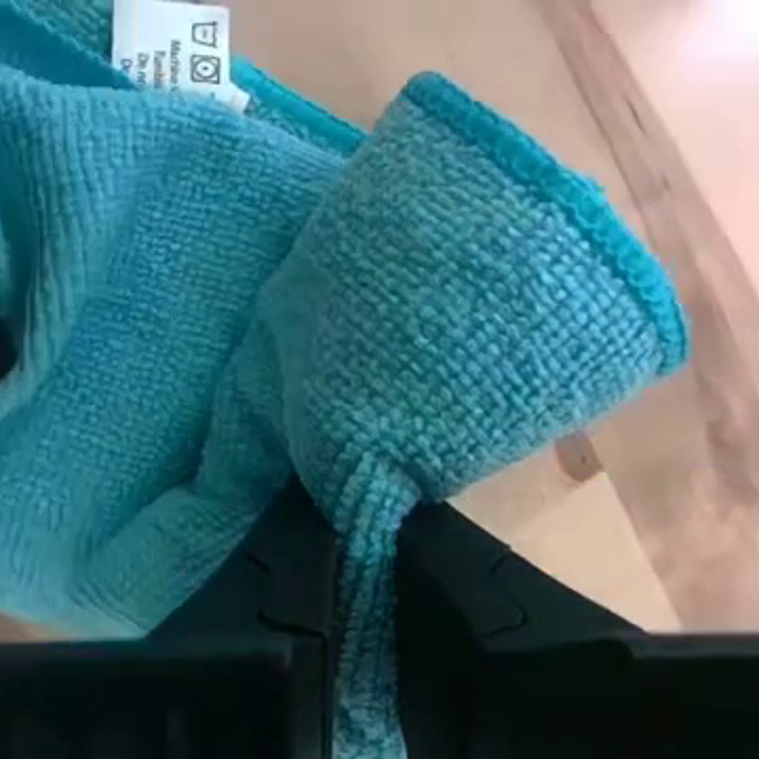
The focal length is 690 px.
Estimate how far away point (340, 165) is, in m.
0.117
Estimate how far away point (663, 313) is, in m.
0.081
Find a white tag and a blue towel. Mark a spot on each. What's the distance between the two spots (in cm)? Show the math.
White tag: at (171, 34), depth ≈ 11.5 cm
Blue towel: at (313, 298), depth ≈ 9.4 cm
Gap in the image plane ≈ 5.3 cm
Depth gap = 11.5 - 9.4 = 2.1 cm
Straight-line distance = sqrt(gap in the image plane^2 + depth gap^2) = sqrt(5.3^2 + 2.1^2) = 5.7 cm
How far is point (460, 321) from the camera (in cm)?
8.3
